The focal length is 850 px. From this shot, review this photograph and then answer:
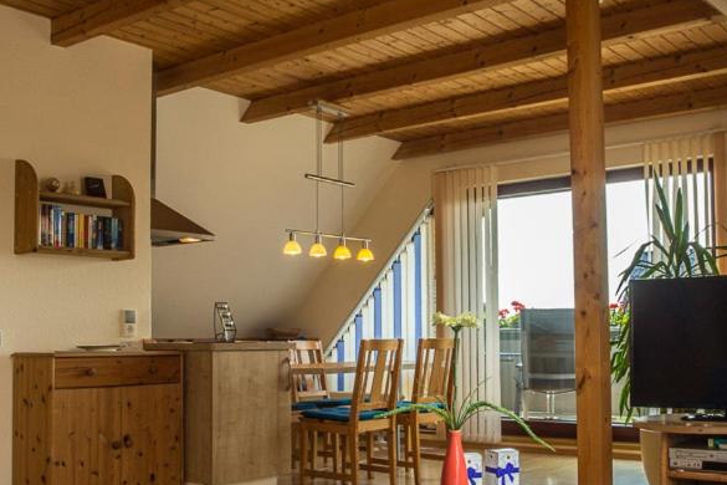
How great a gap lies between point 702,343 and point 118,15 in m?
3.56

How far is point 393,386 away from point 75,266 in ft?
6.78

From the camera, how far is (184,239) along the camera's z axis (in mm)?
6229

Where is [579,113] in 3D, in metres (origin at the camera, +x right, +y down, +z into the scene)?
(1.05, -0.62, 4.11)

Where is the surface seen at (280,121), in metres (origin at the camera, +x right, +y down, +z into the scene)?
(-0.69, -1.01, 7.36)

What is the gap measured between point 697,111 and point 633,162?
65cm

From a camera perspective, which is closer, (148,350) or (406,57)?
(148,350)

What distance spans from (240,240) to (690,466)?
194 inches

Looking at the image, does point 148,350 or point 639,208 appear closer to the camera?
point 148,350

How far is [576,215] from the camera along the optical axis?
406cm

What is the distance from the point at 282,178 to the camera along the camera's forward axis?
765cm

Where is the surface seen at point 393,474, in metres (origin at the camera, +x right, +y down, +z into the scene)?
(0.19, 1.48, 5.34)

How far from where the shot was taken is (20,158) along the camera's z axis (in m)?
5.00

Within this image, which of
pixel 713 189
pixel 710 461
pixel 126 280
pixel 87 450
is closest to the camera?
pixel 710 461

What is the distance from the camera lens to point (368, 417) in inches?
209

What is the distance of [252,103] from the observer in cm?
712

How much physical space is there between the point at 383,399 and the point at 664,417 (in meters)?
2.12

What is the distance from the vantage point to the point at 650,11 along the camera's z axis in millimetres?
5120

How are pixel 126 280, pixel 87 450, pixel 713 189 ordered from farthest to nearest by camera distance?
pixel 713 189 > pixel 126 280 > pixel 87 450

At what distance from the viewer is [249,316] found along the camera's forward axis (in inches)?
332

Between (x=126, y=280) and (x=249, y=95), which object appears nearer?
(x=126, y=280)

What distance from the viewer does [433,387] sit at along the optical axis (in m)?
5.82

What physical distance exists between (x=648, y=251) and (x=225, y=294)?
3.80 metres
